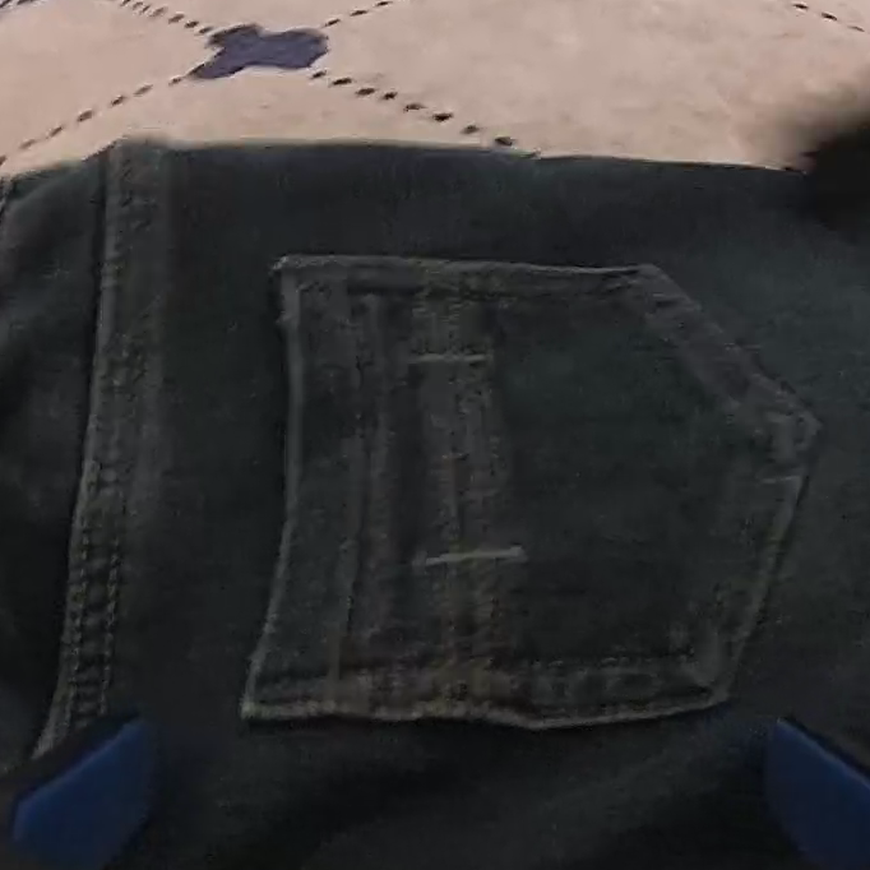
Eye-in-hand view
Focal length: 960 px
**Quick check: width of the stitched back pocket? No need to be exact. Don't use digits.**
One hundred millimetres.

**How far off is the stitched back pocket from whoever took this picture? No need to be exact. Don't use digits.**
One hundred eighty-five millimetres.

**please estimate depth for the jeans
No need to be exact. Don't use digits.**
One hundred eighty-two millimetres.

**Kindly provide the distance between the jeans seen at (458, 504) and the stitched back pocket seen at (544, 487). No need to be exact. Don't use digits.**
Seventeen millimetres.

